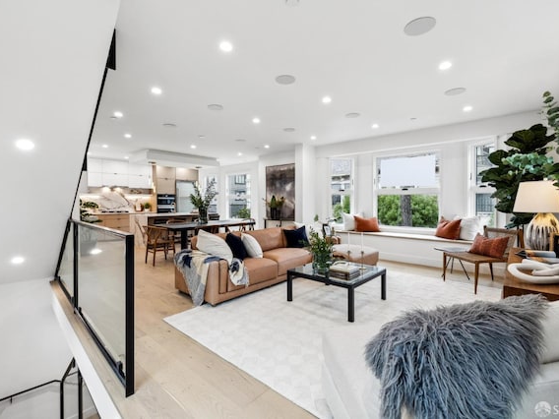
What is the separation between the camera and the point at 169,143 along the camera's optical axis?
266 inches

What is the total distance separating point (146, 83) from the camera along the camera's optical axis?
3.34m

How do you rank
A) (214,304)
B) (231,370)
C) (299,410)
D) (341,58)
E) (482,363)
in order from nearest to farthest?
1. (482,363)
2. (299,410)
3. (231,370)
4. (341,58)
5. (214,304)

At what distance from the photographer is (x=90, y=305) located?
257 cm

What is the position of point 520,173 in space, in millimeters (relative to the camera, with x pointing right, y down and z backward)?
(3350, -500, -3694)

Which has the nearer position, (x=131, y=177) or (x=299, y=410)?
(x=299, y=410)

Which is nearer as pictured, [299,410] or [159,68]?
[299,410]

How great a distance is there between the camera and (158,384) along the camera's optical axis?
1961mm

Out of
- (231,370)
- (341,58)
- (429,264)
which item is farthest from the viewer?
(429,264)

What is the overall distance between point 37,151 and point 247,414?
8.84 feet

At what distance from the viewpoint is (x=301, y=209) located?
689 centimetres

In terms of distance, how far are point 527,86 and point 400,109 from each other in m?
1.52

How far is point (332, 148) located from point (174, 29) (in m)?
5.07

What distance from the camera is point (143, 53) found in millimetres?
2669

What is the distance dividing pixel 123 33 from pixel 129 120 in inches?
111

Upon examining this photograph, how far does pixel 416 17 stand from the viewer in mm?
2084

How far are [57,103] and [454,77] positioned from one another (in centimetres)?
395

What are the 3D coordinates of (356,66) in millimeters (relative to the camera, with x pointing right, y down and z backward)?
(829, -1526, -2880)

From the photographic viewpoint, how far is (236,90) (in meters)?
3.58

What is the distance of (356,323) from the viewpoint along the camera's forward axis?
9.31 feet

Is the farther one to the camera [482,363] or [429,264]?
[429,264]

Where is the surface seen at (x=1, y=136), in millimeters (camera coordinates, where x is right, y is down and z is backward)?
(-2175, -576, -2197)

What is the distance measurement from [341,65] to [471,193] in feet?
13.4
